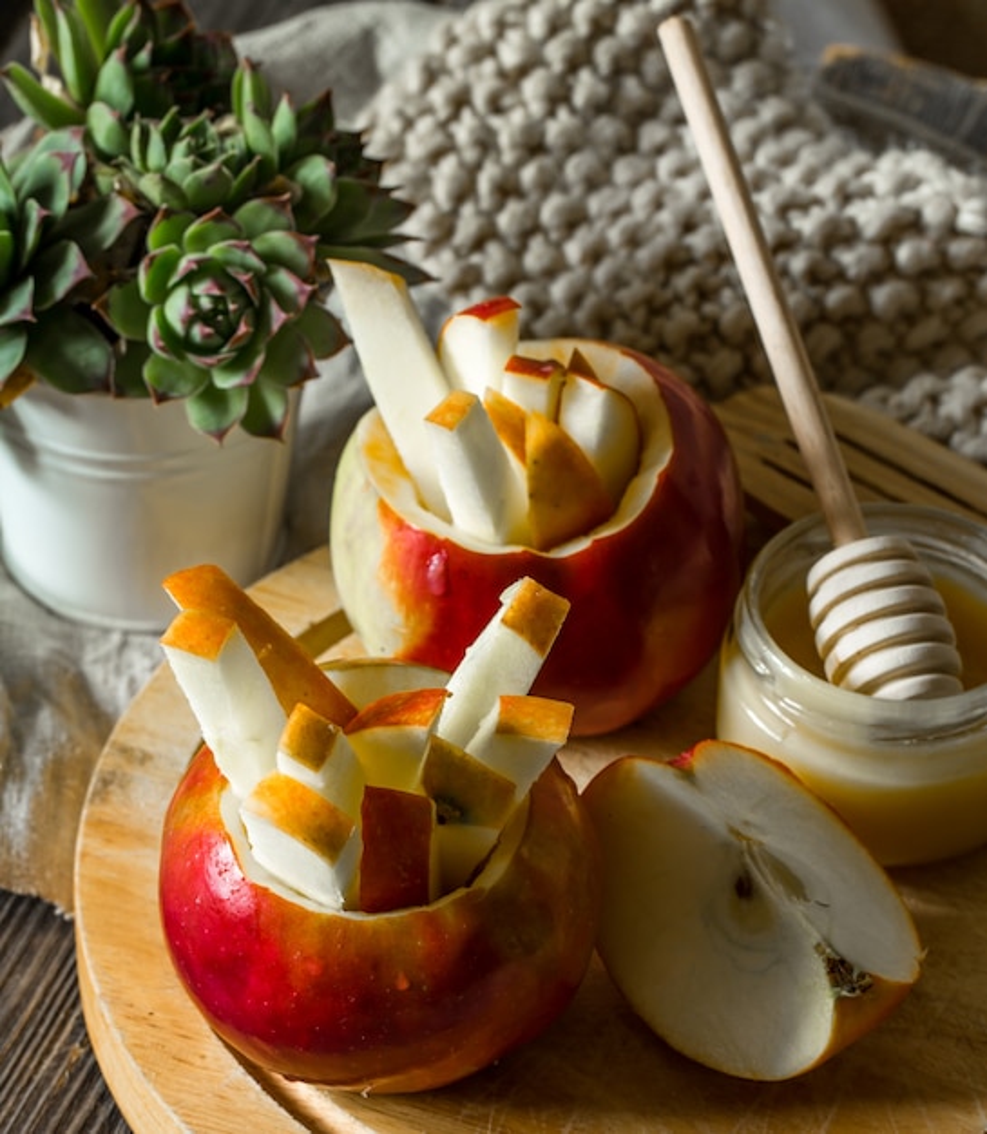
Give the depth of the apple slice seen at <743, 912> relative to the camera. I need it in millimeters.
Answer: The apple slice seen at <743, 912> lies at roughly 471 millimeters from the camera.
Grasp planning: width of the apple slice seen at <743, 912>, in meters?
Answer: From the image, the width of the apple slice seen at <743, 912> is estimated at 0.070 meters.
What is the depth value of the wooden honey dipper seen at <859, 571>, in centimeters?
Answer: Looking through the camera, the wooden honey dipper seen at <859, 571> is about 49.6 centimeters away.
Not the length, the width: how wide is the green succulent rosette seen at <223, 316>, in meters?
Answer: The green succulent rosette seen at <223, 316> is approximately 0.048 meters in width.
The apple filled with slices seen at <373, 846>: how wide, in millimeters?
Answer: The breadth of the apple filled with slices seen at <373, 846> is about 76 millimeters.
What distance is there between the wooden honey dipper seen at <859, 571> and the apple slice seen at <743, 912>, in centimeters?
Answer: Between the wooden honey dipper seen at <859, 571> and the apple slice seen at <743, 912>, the distance is 7.5 centimeters.
